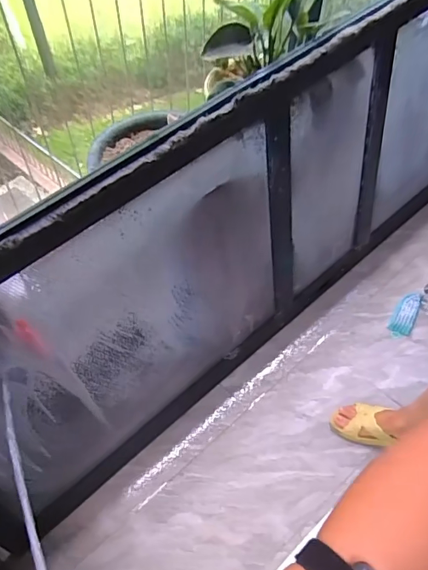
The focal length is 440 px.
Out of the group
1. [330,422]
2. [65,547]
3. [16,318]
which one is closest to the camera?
[16,318]

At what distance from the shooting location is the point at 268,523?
0.936 meters

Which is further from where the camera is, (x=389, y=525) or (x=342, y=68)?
(x=342, y=68)

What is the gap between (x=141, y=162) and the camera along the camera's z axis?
0.755m

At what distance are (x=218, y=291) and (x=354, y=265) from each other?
581 millimetres

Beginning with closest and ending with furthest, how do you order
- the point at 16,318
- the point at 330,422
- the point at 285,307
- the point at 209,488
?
the point at 16,318 → the point at 209,488 → the point at 330,422 → the point at 285,307

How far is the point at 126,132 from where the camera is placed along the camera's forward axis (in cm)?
104.7

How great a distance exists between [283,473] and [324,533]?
817mm

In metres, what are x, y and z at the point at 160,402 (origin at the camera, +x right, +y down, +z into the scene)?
(-0.130, 0.293, 1.021)

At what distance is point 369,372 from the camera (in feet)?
3.923

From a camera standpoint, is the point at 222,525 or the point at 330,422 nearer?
the point at 222,525

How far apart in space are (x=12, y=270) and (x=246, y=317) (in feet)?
2.137

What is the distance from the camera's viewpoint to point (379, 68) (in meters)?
1.121

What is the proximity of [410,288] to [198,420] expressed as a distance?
29.91 inches

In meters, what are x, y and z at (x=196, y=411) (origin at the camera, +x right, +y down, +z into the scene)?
(-0.046, 0.345, 1.124)

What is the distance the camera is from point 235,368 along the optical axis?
1.198 m

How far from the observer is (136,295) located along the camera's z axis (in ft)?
2.817

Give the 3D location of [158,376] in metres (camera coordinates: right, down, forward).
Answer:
(-0.128, 0.219, 0.986)

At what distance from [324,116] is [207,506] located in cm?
92.1

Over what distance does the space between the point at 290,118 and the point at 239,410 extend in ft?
2.192

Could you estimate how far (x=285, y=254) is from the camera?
1.200 m

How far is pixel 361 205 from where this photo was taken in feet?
4.417

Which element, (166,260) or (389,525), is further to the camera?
(166,260)
